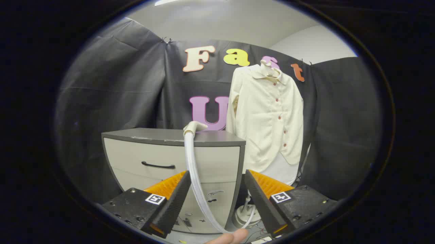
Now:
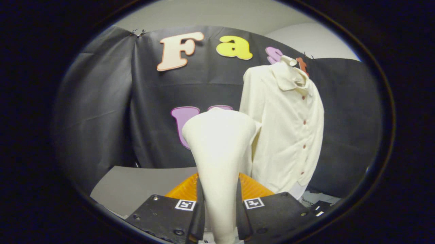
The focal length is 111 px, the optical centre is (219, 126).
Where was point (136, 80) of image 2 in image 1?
[167, 76]
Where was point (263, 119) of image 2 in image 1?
[240, 92]
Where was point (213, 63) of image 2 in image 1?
[220, 69]
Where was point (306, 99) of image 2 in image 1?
[277, 85]
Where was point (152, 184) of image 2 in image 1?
[165, 133]
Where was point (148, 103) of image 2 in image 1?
[174, 92]
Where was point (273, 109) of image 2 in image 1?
[246, 87]
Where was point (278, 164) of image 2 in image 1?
[254, 123]
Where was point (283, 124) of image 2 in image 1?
[255, 96]
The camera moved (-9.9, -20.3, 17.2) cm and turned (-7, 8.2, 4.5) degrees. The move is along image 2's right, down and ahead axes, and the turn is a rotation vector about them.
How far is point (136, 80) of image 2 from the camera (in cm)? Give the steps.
Same point in image 1: (167, 76)
Lens distortion: too large to triangulate
Depth by eye ~ 37.9 cm
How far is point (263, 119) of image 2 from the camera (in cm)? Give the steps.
Same point in image 1: (240, 92)
Lens distortion: too large to triangulate
Depth by eye ~ 25.0 cm
